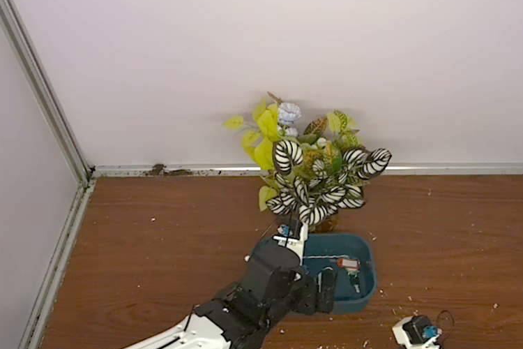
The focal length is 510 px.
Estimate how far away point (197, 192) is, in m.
1.266
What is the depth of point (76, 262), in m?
1.099
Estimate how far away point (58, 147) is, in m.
1.178
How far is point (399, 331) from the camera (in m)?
0.702
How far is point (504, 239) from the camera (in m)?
1.108
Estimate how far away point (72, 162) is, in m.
1.222
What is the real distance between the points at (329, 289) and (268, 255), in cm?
14.9
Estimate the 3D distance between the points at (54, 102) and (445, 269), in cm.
91.8
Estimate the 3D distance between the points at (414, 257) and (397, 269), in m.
0.048
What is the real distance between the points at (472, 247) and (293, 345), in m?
0.455
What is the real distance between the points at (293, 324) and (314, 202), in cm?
25.1
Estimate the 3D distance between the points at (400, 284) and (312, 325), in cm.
20.7
